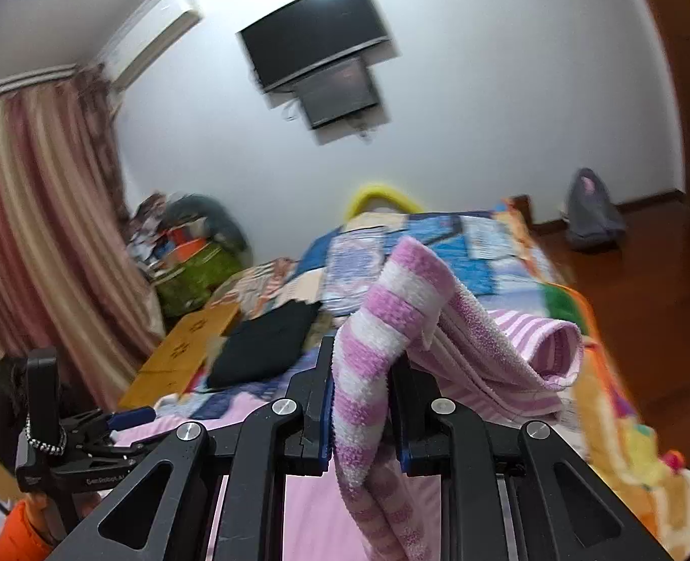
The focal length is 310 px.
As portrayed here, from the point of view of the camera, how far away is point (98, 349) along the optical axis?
52.66 inches

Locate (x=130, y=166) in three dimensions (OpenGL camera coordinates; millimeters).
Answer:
(-1695, 874, -1907)

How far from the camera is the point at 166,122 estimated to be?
5.534 ft

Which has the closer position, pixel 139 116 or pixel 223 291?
pixel 223 291

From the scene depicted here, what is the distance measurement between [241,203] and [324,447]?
200.0cm

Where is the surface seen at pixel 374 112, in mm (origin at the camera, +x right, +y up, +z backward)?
(145, 871, -1454)

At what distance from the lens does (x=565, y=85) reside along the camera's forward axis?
1.09 meters

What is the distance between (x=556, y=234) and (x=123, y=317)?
2.62 meters

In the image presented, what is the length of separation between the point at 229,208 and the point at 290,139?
627 millimetres

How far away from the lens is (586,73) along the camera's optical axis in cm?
100.9

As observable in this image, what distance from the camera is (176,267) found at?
1.67 m

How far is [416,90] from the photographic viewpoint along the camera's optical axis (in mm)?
1341

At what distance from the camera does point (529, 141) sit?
1.33 metres

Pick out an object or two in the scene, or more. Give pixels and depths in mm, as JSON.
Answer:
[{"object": "wall screen", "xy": [316, 34], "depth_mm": 1216}]

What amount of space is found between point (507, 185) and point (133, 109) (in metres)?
2.60

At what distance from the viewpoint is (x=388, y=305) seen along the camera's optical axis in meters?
0.08

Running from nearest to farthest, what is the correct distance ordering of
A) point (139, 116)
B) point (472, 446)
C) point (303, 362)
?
point (472, 446) < point (303, 362) < point (139, 116)

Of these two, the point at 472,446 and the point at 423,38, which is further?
the point at 423,38
